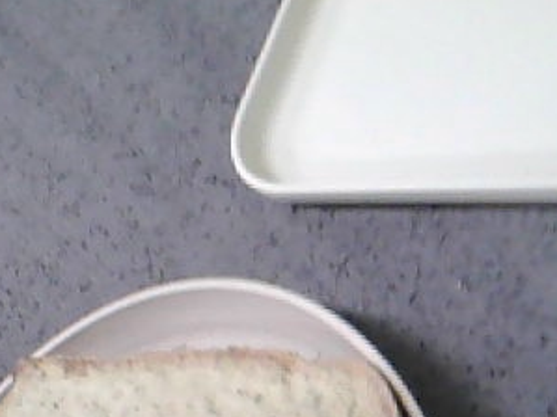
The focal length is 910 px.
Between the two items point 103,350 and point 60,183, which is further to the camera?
point 60,183

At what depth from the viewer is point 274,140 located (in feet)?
1.03

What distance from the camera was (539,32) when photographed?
285 mm

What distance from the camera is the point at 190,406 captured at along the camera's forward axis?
225mm

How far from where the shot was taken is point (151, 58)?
398 mm

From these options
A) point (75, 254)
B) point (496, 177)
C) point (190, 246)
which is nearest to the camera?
point (496, 177)

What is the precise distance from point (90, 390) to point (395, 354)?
0.274ft

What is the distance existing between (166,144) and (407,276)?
13.3 centimetres

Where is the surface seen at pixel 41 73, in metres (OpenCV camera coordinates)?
(-0.115, -0.066, 0.445)

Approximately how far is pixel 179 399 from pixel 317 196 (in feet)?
0.28

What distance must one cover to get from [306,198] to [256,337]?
49 mm

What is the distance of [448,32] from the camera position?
12.05 inches

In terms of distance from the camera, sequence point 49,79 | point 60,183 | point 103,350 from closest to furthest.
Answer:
point 103,350, point 60,183, point 49,79

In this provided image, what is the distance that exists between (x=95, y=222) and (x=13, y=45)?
169mm

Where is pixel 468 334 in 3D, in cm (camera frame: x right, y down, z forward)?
(4.9, 3.3, 24.1)

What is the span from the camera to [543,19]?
288 millimetres

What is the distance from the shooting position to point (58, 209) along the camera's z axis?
37.2 cm

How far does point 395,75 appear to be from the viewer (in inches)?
12.11

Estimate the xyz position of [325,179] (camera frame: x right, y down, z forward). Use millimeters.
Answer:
(15, -9, 294)

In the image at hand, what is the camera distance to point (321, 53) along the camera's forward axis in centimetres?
33.6

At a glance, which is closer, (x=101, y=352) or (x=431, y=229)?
(x=431, y=229)

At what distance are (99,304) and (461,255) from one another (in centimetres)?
13.5

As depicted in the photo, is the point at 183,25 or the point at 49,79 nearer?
the point at 183,25
